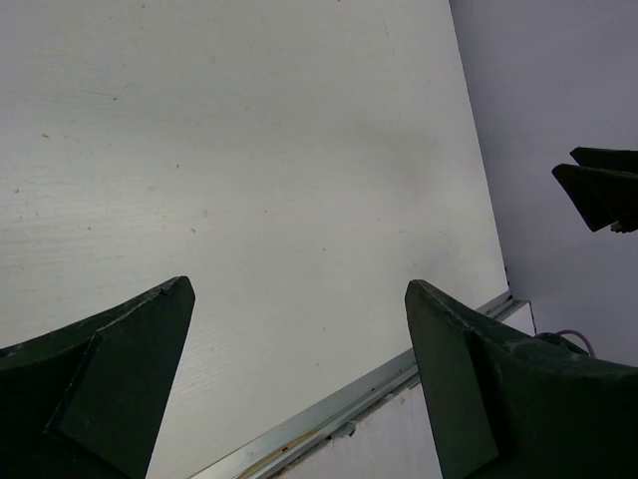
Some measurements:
### Find the depth of the spot at pixel x=266, y=173.
Approx. 39.5 centimetres.

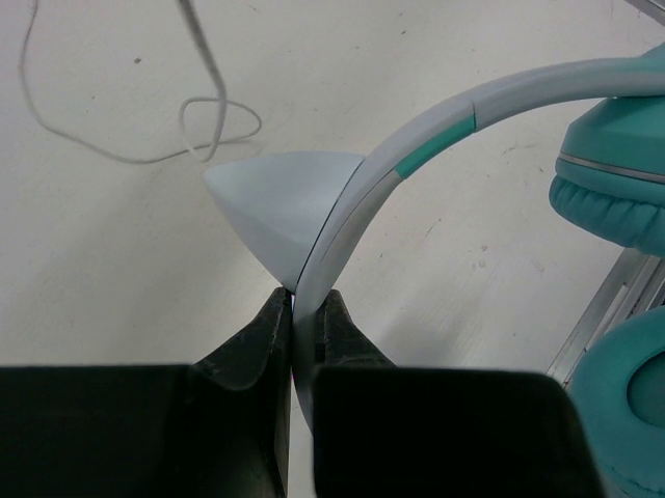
### Find the depth of the spot at pixel x=77, y=334.
Approx. 34.1 centimetres.

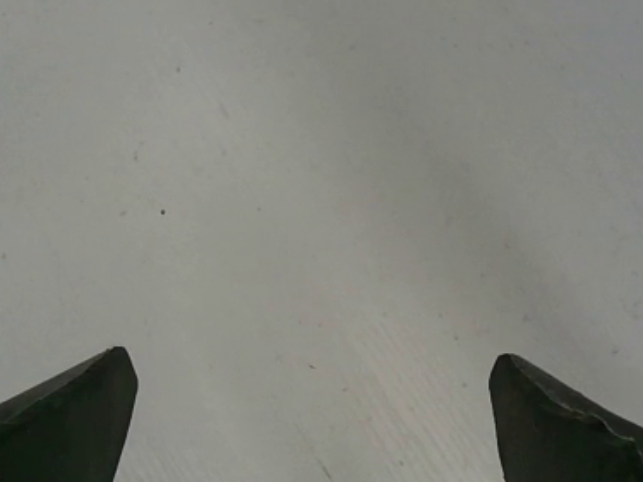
### Find the depth of the spot at pixel x=424, y=186.
Approx. 36.5 centimetres.

